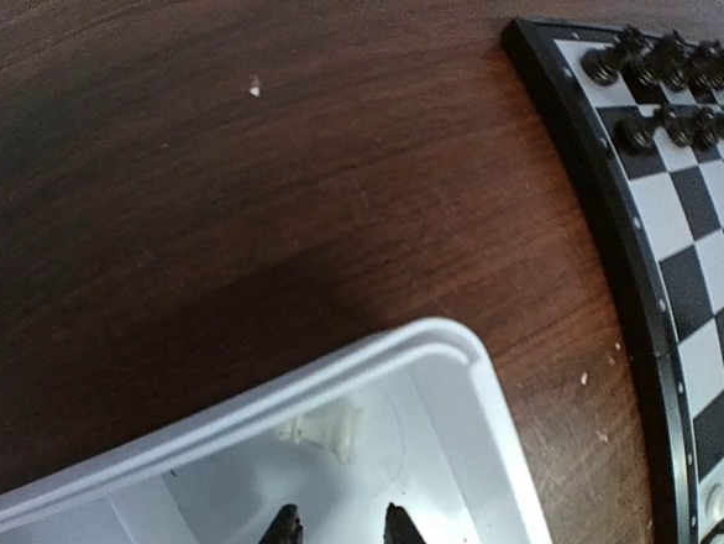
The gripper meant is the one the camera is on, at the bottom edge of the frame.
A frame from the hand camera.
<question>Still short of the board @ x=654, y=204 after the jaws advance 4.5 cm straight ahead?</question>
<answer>yes</answer>
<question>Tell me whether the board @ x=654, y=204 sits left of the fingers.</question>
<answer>no</answer>
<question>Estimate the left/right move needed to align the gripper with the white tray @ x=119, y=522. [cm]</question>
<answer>6.6 cm to the left</answer>
